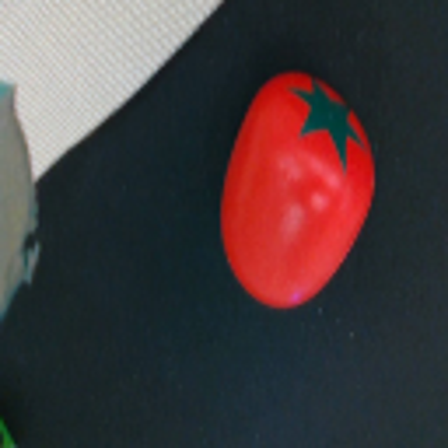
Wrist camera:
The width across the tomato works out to 47 millimeters.
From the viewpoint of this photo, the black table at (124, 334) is 190 millimeters away.
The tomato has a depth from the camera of 133 millimeters.
